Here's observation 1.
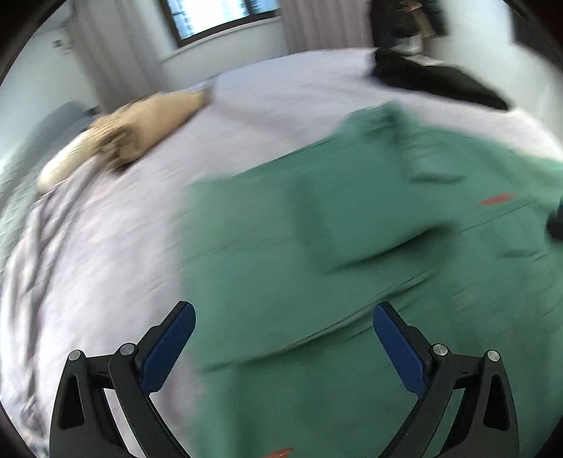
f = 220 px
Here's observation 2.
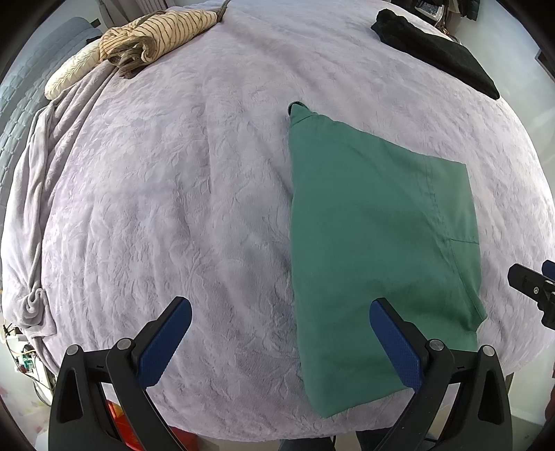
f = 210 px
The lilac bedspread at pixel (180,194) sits 31.8 centimeters from the camera.
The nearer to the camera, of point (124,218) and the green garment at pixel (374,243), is the green garment at pixel (374,243).
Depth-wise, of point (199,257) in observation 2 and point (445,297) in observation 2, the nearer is point (445,297) in observation 2.
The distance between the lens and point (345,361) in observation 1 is 13.9 centimeters.
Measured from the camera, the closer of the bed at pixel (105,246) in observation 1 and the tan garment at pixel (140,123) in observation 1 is the bed.
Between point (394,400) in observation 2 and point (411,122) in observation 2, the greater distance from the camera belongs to point (411,122) in observation 2.
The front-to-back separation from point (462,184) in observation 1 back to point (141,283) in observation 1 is 4.7 centimeters.
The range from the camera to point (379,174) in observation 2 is 24.9 centimeters.
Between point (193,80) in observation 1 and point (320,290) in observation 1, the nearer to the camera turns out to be point (320,290) in observation 1.
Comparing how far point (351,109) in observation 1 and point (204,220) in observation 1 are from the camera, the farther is point (351,109) in observation 1.
